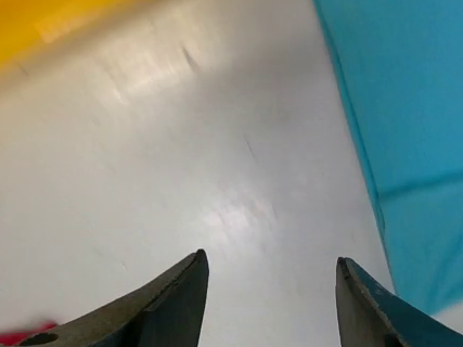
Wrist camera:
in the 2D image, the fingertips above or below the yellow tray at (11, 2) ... below
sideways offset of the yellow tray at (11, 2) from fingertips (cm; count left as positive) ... 13
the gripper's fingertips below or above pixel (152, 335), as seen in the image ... above
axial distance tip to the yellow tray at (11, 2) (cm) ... 12
